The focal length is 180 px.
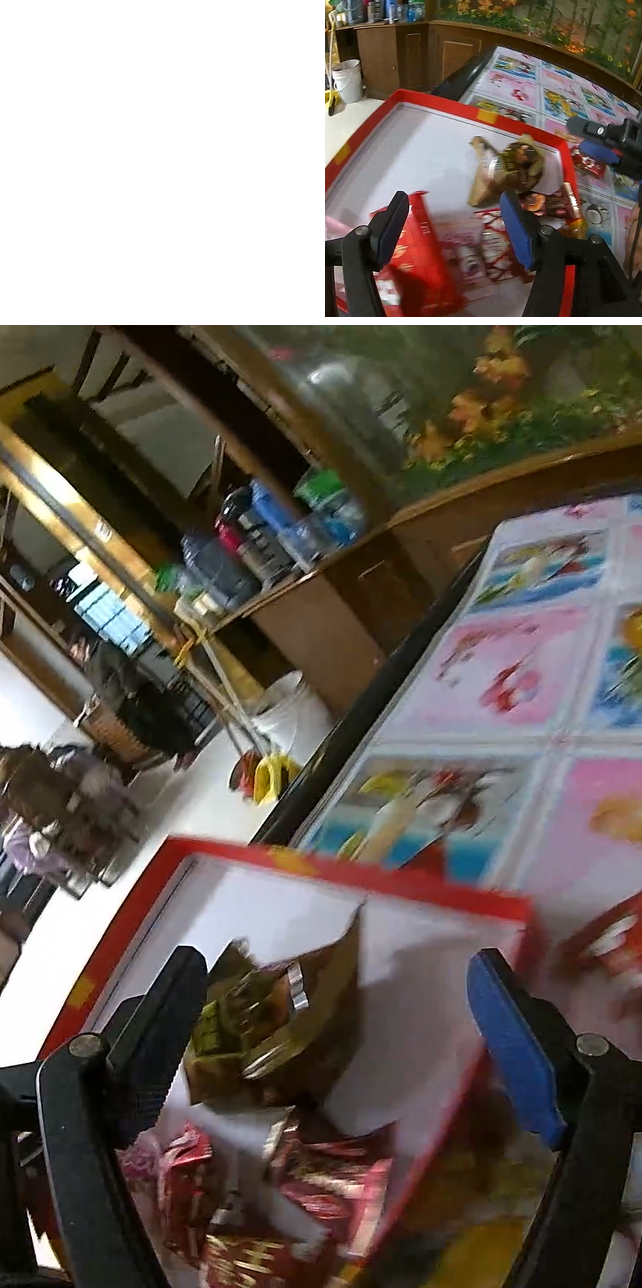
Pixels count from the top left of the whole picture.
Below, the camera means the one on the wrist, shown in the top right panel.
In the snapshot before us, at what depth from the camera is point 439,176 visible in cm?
18.6

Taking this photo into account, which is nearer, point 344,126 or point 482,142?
point 482,142

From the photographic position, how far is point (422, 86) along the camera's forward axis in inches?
55.76

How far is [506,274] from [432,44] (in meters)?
1.45

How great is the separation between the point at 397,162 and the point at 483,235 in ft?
0.39

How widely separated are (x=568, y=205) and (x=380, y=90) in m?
1.65

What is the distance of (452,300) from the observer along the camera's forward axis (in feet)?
0.30

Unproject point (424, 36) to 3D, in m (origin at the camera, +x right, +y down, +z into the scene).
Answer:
(-0.403, -0.907, 1.085)

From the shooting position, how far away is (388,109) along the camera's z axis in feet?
0.71

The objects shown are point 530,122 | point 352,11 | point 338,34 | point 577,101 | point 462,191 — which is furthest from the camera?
point 338,34

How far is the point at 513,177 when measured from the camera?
171 mm

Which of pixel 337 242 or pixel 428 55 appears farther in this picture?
pixel 428 55

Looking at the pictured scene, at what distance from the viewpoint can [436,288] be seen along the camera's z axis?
9.5cm

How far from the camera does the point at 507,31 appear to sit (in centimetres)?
104.1

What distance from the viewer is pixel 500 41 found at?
3.536 ft

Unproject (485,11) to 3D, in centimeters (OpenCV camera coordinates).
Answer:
(6.4, -100.9, 96.9)
